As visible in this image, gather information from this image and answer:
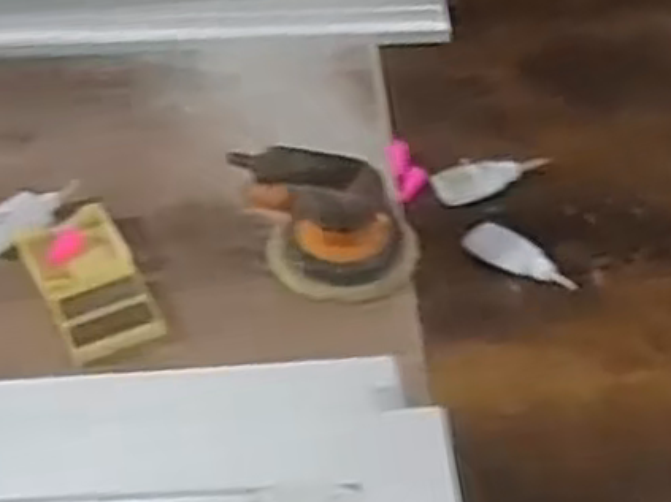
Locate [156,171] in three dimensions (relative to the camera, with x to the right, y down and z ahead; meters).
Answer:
(-0.162, -0.072, 0.991)

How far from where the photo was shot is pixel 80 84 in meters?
1.043

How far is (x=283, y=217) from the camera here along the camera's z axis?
89.1 cm

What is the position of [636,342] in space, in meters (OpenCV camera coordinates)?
(0.227, 0.069, 0.837)

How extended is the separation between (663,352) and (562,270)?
10.5cm

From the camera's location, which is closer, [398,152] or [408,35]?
[398,152]

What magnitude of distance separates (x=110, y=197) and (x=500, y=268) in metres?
0.351

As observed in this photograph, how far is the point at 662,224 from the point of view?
3.038ft

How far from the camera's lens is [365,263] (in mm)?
846

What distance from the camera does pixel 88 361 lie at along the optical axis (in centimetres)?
83.2

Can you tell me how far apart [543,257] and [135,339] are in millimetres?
328

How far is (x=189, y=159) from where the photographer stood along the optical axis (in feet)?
3.262

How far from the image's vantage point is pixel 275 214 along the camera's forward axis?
89.1 cm

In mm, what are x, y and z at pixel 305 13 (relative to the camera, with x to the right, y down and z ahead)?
(-30, -238, 1105)

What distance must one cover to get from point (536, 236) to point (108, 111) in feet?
1.345

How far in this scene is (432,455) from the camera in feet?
2.023

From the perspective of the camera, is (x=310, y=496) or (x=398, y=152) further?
(x=398, y=152)

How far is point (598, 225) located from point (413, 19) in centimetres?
31.1

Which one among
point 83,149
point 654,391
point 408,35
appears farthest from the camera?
point 408,35

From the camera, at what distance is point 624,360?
0.831 meters

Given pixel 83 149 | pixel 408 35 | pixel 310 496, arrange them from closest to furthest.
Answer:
pixel 310 496 < pixel 83 149 < pixel 408 35

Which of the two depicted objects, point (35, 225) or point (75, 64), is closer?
point (35, 225)

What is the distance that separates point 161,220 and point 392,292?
0.236 metres
